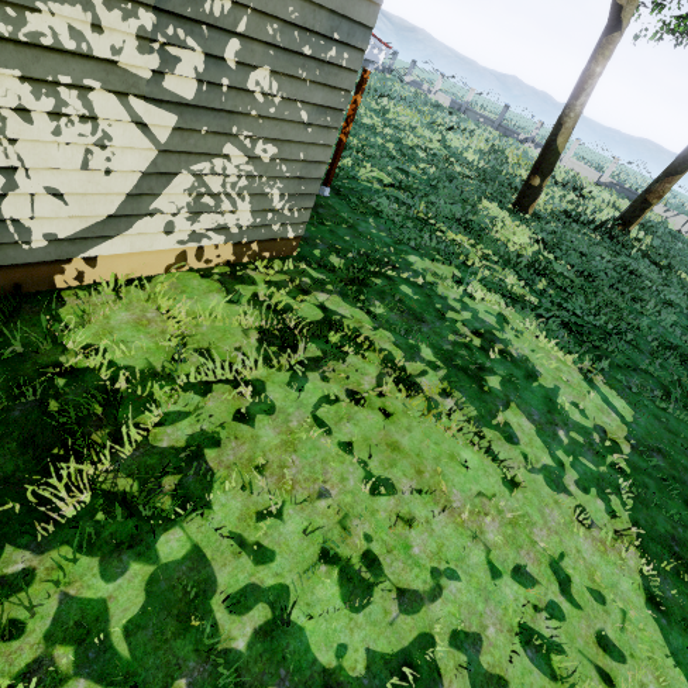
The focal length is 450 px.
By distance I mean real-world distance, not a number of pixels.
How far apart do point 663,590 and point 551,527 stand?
1294 millimetres

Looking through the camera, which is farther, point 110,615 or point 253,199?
point 253,199

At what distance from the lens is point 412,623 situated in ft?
11.7

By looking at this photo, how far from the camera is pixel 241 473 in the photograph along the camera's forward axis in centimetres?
404

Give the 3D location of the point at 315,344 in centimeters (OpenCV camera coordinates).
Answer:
(-39, 1, 598)

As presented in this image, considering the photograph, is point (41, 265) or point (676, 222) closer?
point (41, 265)

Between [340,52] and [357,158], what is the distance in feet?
30.3

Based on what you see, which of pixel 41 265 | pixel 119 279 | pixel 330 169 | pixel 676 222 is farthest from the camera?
pixel 676 222

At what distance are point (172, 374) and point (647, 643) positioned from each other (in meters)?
5.22

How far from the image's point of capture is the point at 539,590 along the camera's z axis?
4259 mm

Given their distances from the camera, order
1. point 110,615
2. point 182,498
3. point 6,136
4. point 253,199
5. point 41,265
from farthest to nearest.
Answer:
point 253,199 > point 41,265 > point 6,136 > point 182,498 > point 110,615

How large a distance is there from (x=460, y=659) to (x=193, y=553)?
7.27 feet

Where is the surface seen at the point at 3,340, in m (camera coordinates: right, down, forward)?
(-3.23, -0.03, 4.19)

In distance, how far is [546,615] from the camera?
13.4 ft

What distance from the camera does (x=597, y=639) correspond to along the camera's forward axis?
408 cm

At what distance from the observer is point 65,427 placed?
374 centimetres

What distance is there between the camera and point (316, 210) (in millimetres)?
9796

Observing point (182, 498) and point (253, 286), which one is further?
point (253, 286)

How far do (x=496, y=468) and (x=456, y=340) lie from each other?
8.64 ft

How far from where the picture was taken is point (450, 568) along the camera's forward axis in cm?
408

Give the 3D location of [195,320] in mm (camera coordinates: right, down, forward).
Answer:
(-1816, -279, 5453)

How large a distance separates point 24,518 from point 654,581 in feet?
19.8

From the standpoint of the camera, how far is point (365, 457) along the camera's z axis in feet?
15.6
